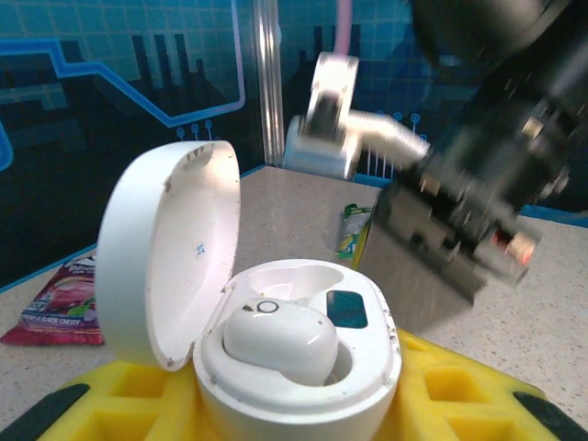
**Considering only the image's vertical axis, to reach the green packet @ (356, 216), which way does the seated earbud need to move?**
up

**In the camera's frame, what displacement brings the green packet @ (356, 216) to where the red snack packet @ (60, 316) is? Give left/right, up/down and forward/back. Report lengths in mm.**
left: 344 / down: 107 / back: 189

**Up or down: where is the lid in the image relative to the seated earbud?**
up

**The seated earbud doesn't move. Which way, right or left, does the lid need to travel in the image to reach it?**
right

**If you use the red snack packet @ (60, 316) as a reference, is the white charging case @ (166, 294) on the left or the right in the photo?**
right

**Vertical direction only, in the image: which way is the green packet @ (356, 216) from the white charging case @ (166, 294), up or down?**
up

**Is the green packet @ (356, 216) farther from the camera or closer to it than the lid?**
farther

